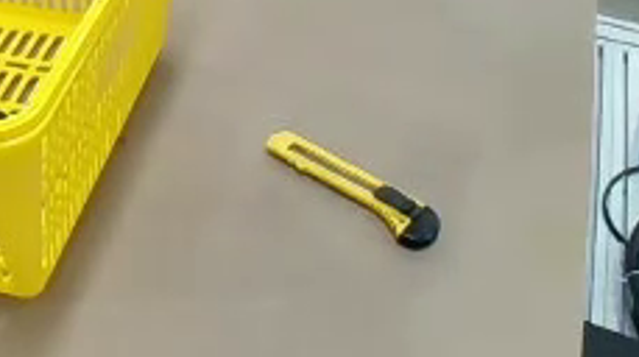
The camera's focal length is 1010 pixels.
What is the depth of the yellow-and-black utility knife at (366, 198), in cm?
75.0
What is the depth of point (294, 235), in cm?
69.5
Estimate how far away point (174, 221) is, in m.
0.698
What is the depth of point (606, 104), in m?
1.015
